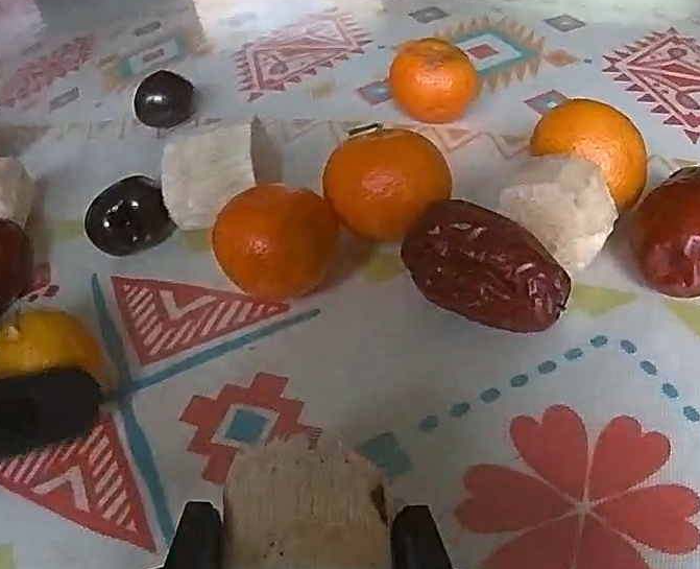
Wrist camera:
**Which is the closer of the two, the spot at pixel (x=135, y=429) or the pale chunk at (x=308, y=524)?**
pale chunk at (x=308, y=524)

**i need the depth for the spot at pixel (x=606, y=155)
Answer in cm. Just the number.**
16.3

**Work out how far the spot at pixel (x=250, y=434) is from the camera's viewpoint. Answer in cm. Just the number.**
15.1

